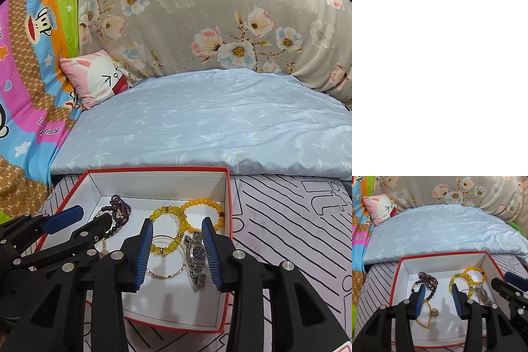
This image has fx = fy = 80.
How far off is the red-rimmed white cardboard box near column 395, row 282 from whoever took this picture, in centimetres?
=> Roughly 14.2 cm.
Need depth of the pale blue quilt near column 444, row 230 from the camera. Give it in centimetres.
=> Roughly 35.0 cm.
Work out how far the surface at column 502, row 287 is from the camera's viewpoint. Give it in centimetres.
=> Roughly 8.2 cm.
